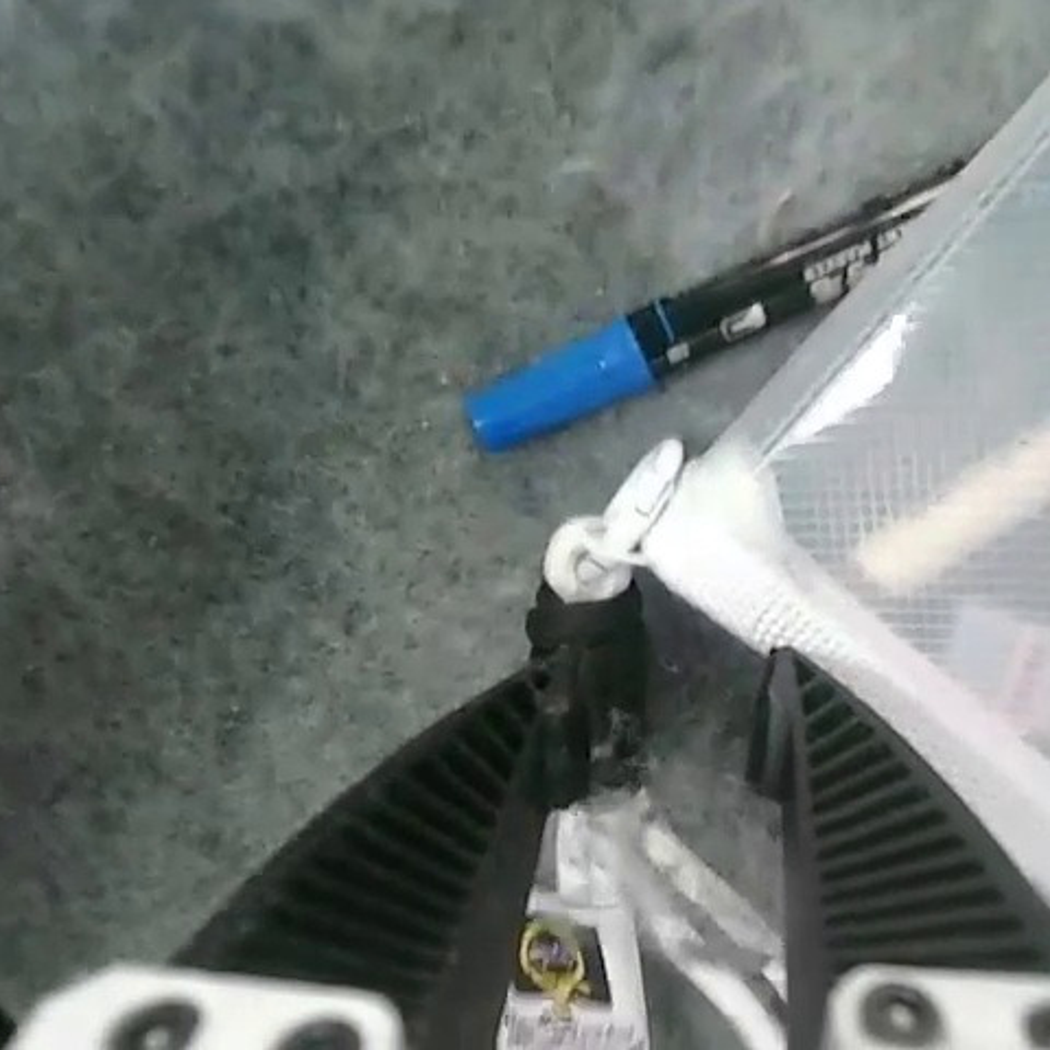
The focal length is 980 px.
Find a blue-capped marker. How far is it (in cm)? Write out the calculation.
Position in the image: (670, 333)
Opposite edges: (472, 430), (906, 222)
Size in the image = √((906 − 472)² + (430 − 222)²) = 481 px
Physical size ≈ 6.5 cm
Distance = focal length × physical size / size in the image = 980 × 6.5 / 481 = 13.2 cm
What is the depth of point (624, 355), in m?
0.133
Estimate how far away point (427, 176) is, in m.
0.133
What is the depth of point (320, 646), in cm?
14.7
